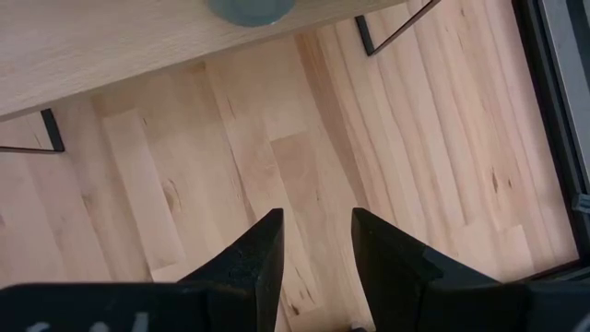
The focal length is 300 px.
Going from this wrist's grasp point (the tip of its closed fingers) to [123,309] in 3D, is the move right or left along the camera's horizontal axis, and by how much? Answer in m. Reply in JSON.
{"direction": "left", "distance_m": 0.031}

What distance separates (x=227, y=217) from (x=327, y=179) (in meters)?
0.129

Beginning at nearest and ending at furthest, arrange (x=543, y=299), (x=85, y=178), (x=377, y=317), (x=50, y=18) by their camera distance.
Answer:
(x=543, y=299)
(x=377, y=317)
(x=50, y=18)
(x=85, y=178)

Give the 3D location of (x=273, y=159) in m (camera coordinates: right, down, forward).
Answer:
(-0.023, -0.012, 0.359)

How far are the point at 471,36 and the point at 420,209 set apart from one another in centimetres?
22.6

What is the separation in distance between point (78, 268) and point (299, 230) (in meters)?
0.264

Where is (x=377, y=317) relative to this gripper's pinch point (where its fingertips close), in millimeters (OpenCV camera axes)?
(13, 23, -26)

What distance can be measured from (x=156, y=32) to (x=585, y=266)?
549mm

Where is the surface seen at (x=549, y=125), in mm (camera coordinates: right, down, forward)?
(325, -55, 372)

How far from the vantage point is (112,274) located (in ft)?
1.149

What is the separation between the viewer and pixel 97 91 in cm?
21.3

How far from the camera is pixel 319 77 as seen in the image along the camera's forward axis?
0.359m

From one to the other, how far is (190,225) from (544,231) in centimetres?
45.0

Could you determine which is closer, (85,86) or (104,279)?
(85,86)

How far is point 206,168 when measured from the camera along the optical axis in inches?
13.94

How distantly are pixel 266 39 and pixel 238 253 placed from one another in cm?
18.8

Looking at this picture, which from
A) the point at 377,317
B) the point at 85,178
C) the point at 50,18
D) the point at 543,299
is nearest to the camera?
the point at 543,299

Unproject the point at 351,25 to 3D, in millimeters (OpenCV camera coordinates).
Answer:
(72, -174, 359)

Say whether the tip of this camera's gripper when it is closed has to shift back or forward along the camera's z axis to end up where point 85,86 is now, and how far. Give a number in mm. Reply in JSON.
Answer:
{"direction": "forward", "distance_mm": 97}

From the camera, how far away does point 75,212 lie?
0.346 meters

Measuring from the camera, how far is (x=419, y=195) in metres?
0.372

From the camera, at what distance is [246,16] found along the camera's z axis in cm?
20.6

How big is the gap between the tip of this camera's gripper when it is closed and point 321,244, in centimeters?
26.8

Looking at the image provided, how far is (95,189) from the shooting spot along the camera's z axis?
0.347m

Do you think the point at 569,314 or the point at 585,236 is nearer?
the point at 569,314

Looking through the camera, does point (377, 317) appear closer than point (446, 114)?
Yes

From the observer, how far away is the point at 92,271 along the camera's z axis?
0.349 meters
